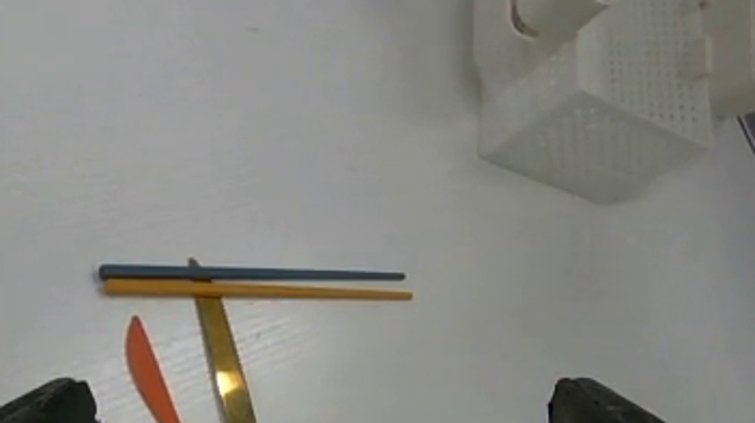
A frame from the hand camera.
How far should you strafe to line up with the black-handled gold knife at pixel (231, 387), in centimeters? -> left by 5.9 cm
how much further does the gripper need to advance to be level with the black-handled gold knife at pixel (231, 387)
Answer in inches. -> roughly 6.4 in
